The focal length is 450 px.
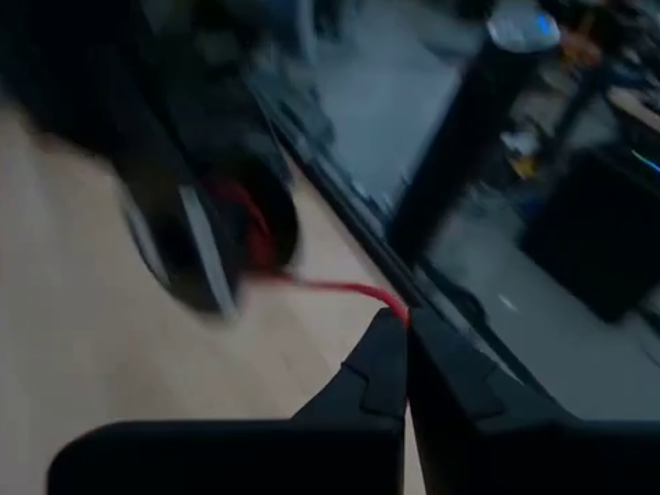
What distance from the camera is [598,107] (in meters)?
2.352

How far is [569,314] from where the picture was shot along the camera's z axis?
1907mm

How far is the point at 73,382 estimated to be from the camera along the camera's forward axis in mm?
338

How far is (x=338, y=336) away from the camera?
44.0cm

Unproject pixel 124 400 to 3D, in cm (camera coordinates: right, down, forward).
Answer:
(-15.1, 11.3, 33.9)

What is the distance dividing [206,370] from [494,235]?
2059 millimetres

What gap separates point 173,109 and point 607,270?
2.114 metres

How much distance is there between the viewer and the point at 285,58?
202.3 cm

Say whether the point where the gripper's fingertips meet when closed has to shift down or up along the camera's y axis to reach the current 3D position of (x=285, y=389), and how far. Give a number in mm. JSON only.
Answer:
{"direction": "down", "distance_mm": 102}

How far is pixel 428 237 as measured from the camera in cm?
114.5

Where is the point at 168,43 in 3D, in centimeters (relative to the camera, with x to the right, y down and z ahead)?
(-7.5, -9.5, 21.3)

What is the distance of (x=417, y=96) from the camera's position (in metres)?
3.271

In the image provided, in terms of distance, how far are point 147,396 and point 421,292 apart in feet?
0.950

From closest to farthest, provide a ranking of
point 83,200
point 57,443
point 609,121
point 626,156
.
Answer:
point 57,443
point 83,200
point 626,156
point 609,121

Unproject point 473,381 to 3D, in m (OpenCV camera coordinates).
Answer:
(0.022, 0.020, 0.066)

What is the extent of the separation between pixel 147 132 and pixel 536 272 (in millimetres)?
2172

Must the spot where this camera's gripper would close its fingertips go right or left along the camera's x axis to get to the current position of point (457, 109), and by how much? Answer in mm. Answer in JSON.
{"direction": "right", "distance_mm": 255}

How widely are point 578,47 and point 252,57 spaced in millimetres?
2630

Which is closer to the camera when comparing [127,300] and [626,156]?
[127,300]

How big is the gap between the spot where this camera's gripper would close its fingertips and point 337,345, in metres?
0.332

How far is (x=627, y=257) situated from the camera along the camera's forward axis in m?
1.799

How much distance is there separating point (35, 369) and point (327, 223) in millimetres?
331

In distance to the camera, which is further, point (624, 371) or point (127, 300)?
point (624, 371)

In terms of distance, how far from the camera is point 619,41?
214.4 cm

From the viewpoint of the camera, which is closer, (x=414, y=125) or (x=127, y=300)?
(x=127, y=300)

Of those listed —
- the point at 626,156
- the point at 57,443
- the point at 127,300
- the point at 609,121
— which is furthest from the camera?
the point at 609,121

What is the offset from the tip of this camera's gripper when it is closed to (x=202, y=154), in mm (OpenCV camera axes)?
(-78, -62, 106)
